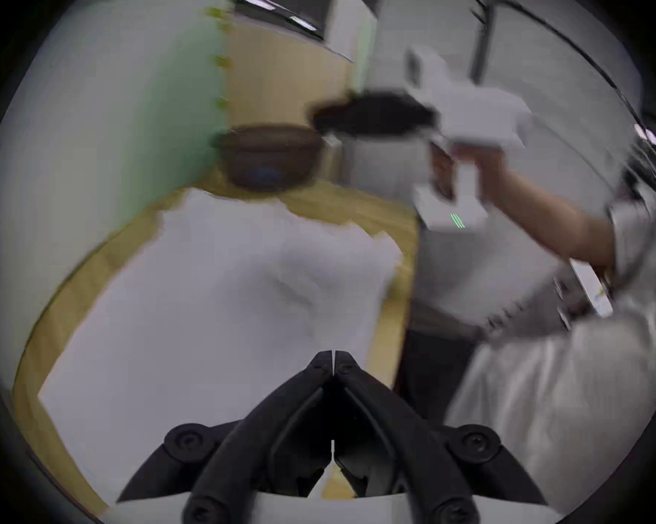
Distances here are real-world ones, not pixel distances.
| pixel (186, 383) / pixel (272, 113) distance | 1220 millimetres |
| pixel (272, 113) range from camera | 937 millimetres |
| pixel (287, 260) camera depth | 361 millimetres |
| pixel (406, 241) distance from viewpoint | 457 millimetres |
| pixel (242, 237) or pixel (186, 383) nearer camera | pixel (186, 383) |
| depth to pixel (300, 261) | 362 millimetres |
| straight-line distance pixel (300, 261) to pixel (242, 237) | 130 millimetres |
